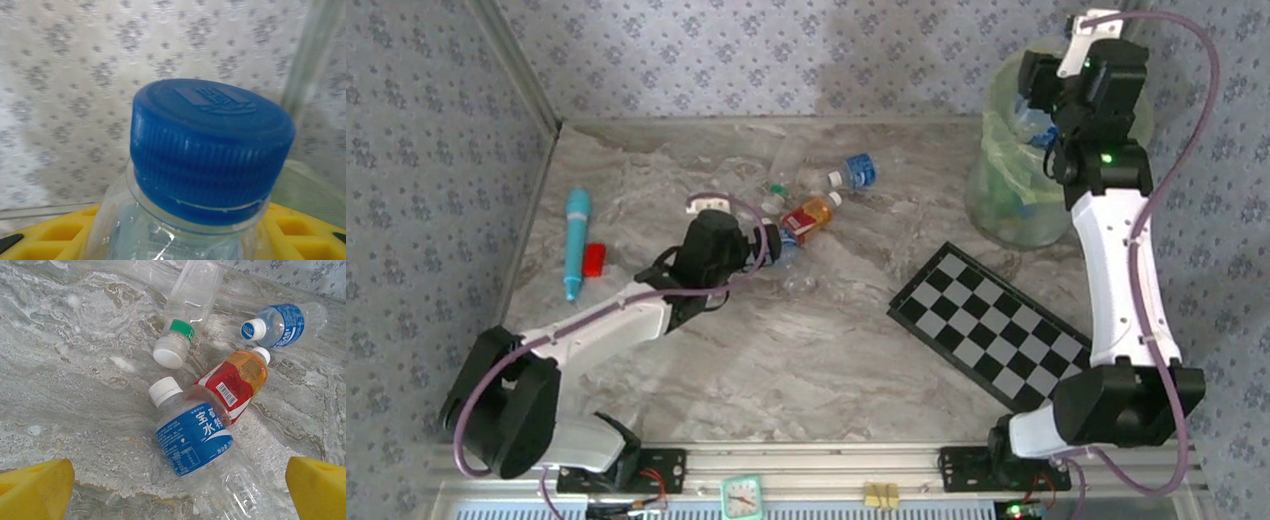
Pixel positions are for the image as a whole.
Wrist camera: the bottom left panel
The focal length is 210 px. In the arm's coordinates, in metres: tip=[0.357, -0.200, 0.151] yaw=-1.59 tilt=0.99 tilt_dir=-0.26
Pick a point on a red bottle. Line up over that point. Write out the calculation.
Red bottle: at (235, 382)
Spot straight below the gripper: (132, 489)
Error right in the image ≈ 0.087 m
Error up in the image ≈ 0.102 m
Image right, in the arm's axes = (cos(yaw), sin(yaw)) = (cos(-1.59), sin(-1.59)) = (-0.019, -1.000)
Image up, in the arm's axes = (-sin(yaw), cos(yaw)) = (1.000, -0.019)
Move = error right × image right + error up × image up = 0.087 × (-0.019, -1.000) + 0.102 × (1.000, -0.019) = (0.100, -0.089) m
Target = tip + move = (0.357, -0.200) + (0.100, -0.089) = (0.457, -0.289) m
Length of the move = √(0.100² + (-0.089)²) = 0.134 m
Lined up to begin with (within 0.02 m)? 0.134 ≥ 0.02, so no
